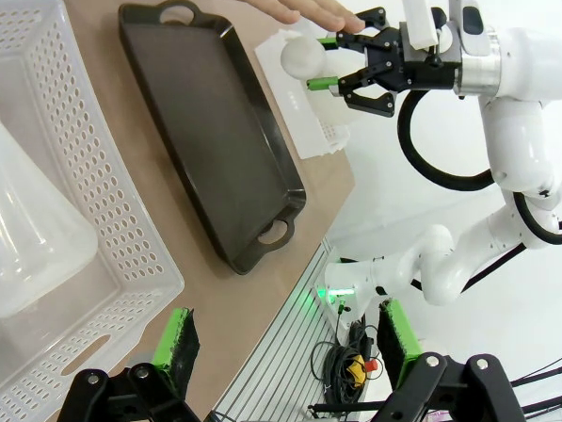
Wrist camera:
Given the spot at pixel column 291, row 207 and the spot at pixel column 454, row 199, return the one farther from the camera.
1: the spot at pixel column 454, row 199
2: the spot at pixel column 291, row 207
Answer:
1
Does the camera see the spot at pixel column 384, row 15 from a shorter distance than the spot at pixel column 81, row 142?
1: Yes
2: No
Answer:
2
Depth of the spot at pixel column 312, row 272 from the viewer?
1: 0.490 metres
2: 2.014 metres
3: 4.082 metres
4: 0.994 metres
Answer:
4
